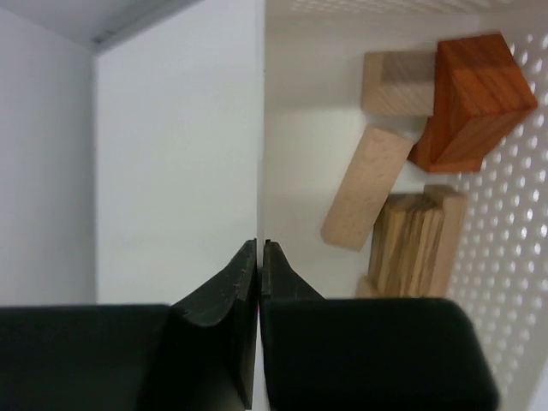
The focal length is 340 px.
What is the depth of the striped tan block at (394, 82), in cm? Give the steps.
True span ≈ 4.4 cm
Endpoints: (363, 82), (434, 83)
Span in the image = √((434 - 363)² + (83 - 82)²) = 71 px
Distance from the camera = focal length × true span / span in the image = 340 × 4.4 / 71 = 21.1 cm
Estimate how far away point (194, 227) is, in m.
0.42
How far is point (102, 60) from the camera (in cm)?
54.2
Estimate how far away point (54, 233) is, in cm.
55.4
